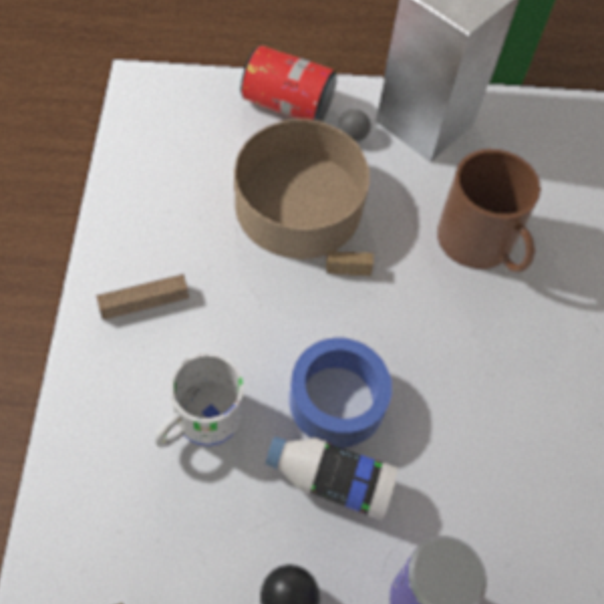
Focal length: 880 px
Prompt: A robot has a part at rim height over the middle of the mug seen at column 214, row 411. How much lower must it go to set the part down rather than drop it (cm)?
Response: 6.6

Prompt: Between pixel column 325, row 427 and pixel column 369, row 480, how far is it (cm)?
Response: 6.7

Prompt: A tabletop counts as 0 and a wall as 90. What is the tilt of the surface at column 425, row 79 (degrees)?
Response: 90

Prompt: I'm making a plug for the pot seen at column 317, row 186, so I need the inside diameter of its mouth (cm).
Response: 15.6

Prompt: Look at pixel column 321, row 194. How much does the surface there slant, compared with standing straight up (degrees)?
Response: 90

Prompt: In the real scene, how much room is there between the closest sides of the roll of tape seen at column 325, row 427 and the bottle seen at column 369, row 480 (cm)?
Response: 0.7

